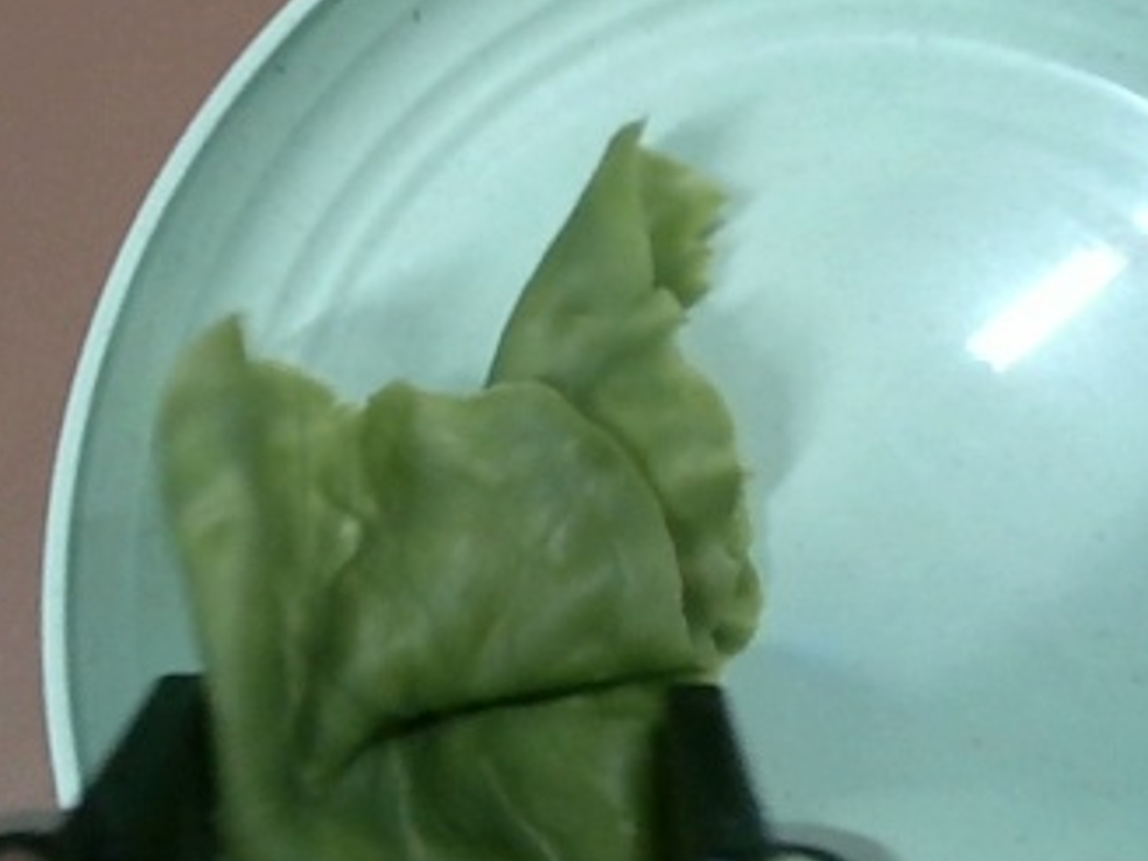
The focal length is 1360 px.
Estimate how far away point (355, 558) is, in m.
0.151
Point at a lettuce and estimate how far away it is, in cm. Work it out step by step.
Location: (453, 593)
Endpoints: (206, 653), (756, 599)
Size in pixels = √((756 − 206)² + (653 − 599)²) = 553 px
Real size ≈ 6.5 cm
Depth = focal length × real size ÷ size in pixels = 1360 × 6.5 ÷ 553 = 16.0 cm
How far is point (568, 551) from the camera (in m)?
0.148
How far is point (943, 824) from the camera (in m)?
0.155
